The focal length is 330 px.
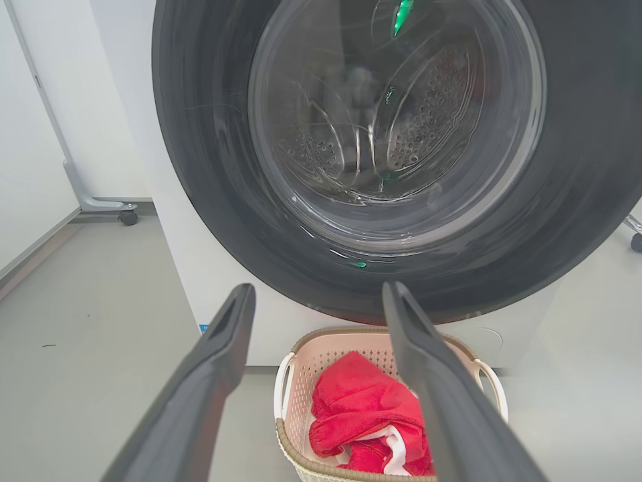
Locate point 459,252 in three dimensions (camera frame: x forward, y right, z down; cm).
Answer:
(38.8, 16.5, 1.4)

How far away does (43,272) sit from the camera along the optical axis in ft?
2.865

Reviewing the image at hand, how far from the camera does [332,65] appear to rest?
35.4cm

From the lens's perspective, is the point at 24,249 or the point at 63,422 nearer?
the point at 63,422

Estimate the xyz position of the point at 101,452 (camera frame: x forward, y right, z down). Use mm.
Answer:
(491, -343, 332)

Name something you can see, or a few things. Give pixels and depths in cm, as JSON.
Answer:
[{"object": "steel-grey drum", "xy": [420, 114], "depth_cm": 38.3}]

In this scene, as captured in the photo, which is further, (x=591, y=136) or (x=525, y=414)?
(x=525, y=414)

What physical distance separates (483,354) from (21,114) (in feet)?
3.800

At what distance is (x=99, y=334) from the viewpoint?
0.692 m

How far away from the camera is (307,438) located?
47.0 centimetres

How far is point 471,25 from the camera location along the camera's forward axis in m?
0.309

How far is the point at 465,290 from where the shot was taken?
0.389m

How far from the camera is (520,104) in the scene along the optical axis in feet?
1.086

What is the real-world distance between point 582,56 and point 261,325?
507 millimetres

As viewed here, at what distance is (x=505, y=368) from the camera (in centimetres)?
60.3

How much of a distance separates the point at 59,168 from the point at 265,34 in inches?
36.18

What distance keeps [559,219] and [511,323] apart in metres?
0.231
